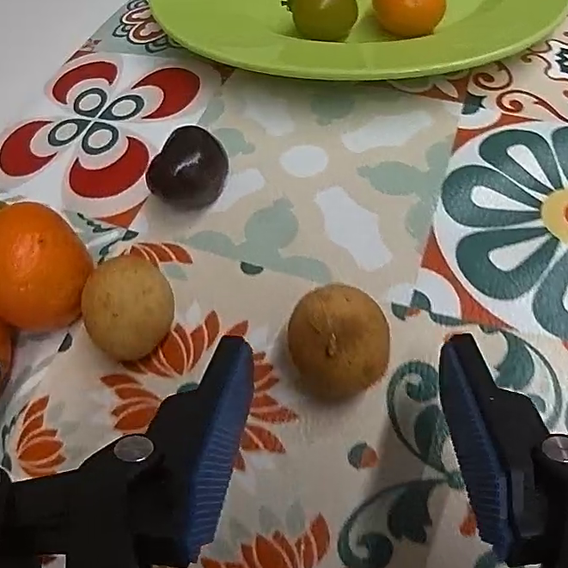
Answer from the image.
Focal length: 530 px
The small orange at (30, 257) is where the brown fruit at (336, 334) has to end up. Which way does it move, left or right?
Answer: Left
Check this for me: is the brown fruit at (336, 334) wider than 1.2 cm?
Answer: Yes
